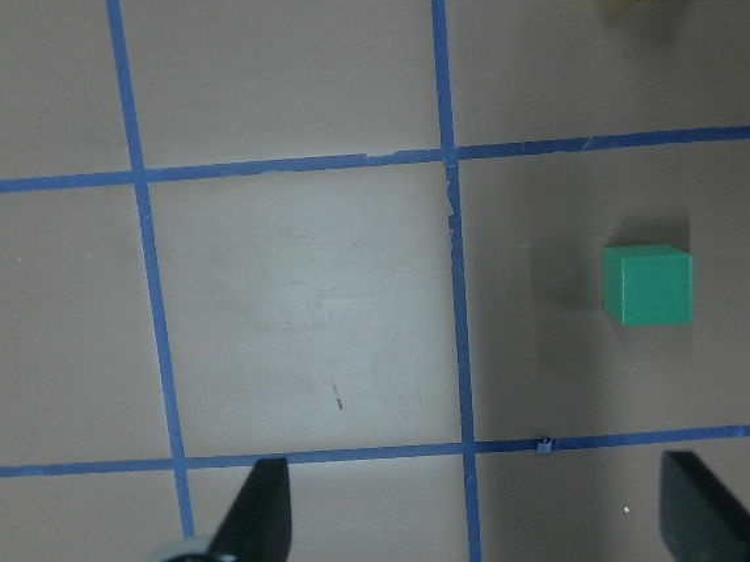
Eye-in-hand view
[INFO] the green block at pixel [648, 279] side relative to gripper (left/right): right
[INFO] remaining stroke from the jaw tips to the green block at pixel [648, 279]: 0.266 meters
[INFO] the green block at pixel [648, 279] offset above or below gripper aim (wrist camera): up by 0.008 meters
